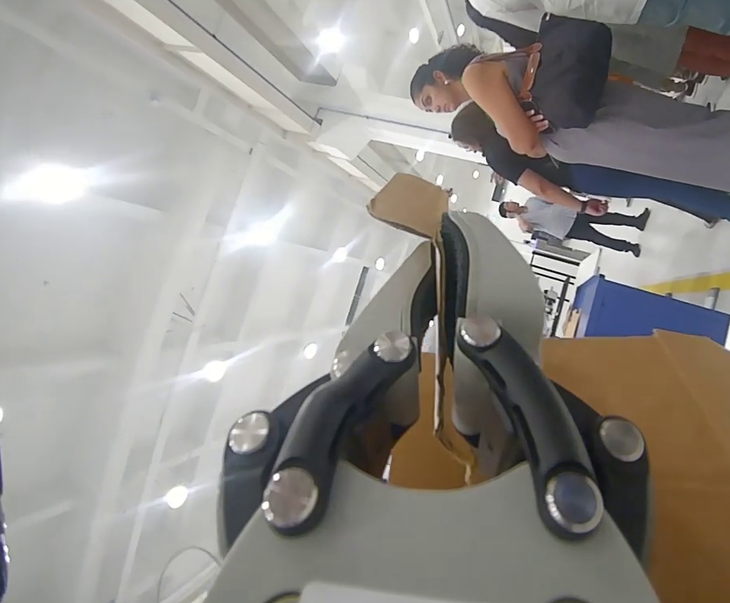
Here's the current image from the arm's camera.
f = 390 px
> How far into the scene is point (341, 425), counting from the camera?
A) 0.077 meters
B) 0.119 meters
A
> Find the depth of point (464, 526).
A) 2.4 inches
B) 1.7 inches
A
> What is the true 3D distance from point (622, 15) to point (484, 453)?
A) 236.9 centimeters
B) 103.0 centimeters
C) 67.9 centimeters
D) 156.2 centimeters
D
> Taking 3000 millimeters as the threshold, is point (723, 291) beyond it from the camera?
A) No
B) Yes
A
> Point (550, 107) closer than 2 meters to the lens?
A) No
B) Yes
B
